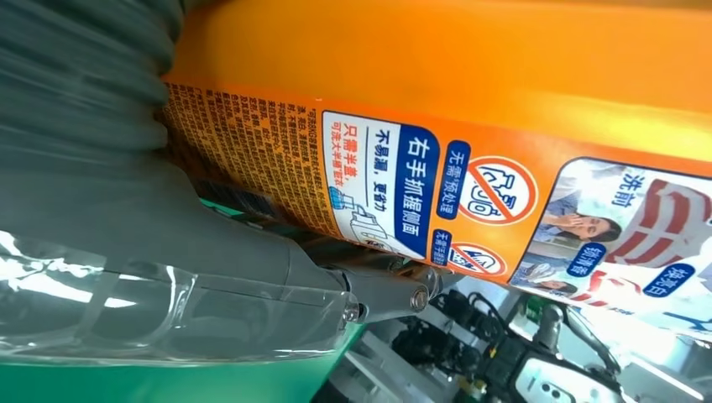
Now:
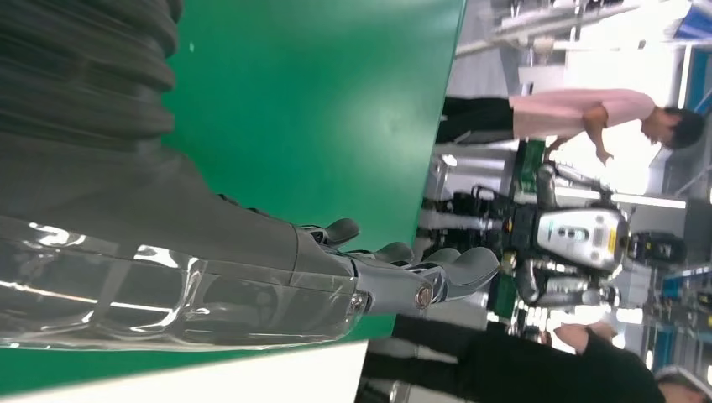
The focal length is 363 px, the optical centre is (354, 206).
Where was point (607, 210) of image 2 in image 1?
[607, 386]
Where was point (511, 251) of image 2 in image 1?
[483, 381]
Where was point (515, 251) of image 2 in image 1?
[487, 383]
